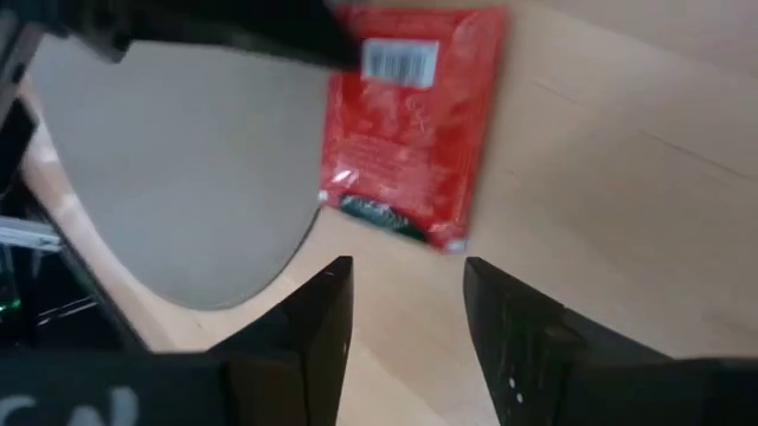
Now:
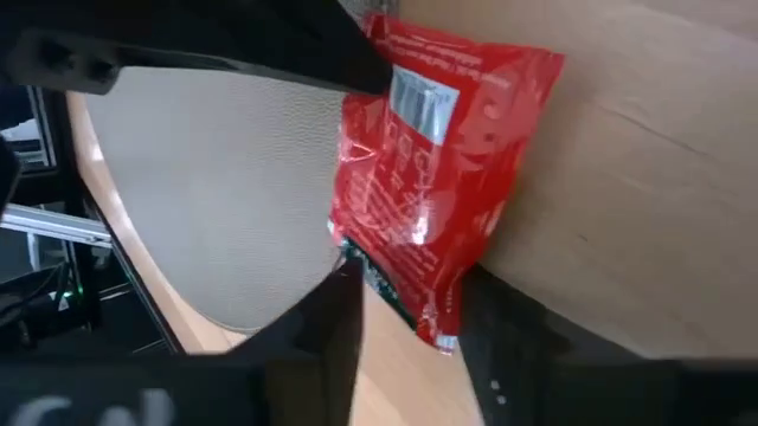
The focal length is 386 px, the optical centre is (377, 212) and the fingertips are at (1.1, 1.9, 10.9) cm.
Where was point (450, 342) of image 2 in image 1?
[461, 246]
